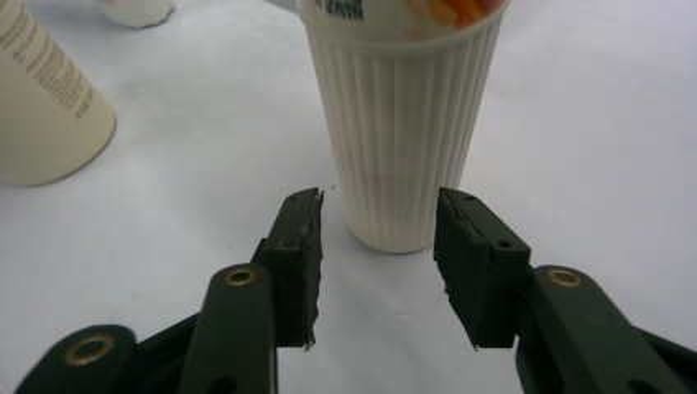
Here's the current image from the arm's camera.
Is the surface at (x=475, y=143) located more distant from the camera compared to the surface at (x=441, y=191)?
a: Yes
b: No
a
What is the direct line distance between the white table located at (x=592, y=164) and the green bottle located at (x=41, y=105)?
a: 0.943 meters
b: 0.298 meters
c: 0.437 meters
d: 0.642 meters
b
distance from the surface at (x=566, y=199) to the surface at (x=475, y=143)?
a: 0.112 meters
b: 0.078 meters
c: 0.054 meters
c
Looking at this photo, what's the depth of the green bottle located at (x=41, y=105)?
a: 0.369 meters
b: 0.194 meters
b
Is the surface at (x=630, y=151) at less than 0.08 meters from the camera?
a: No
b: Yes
a
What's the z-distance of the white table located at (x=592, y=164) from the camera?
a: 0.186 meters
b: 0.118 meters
a
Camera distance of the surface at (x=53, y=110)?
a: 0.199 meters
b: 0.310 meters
a
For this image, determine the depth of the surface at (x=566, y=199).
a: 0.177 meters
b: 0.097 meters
a
